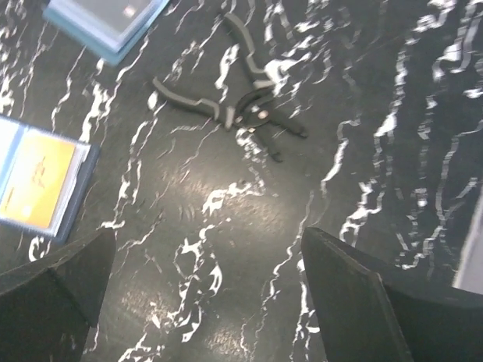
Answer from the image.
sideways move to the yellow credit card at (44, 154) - Left by 6.4 inches
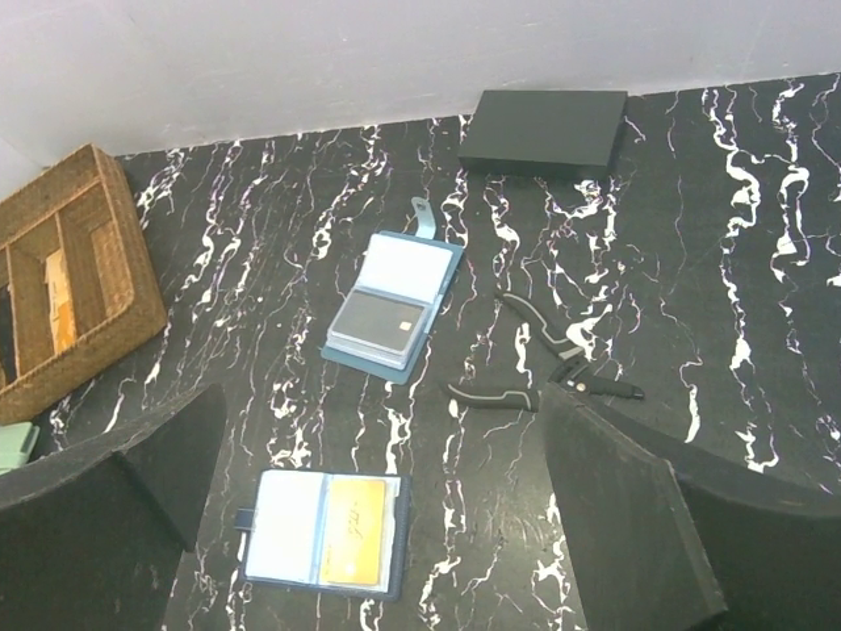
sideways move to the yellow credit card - Left by 1.1 inches
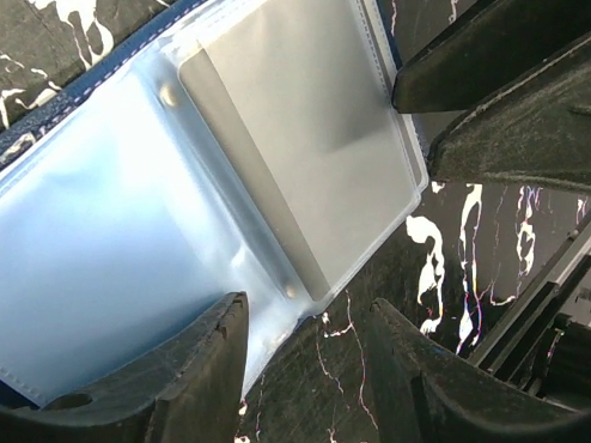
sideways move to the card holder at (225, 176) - Left by 0.8 inches
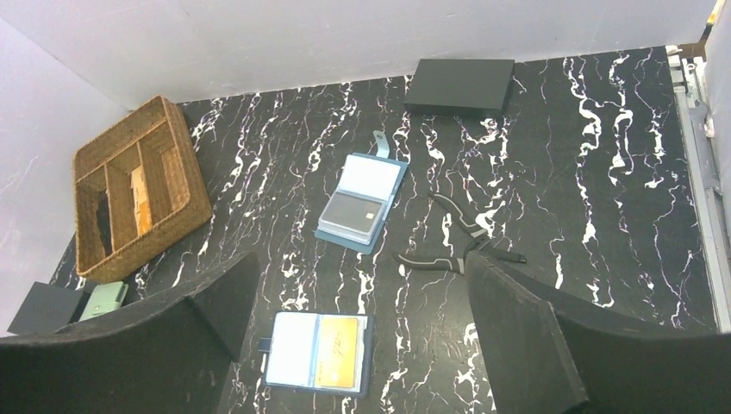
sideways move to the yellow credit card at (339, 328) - Left by 1.3 inches
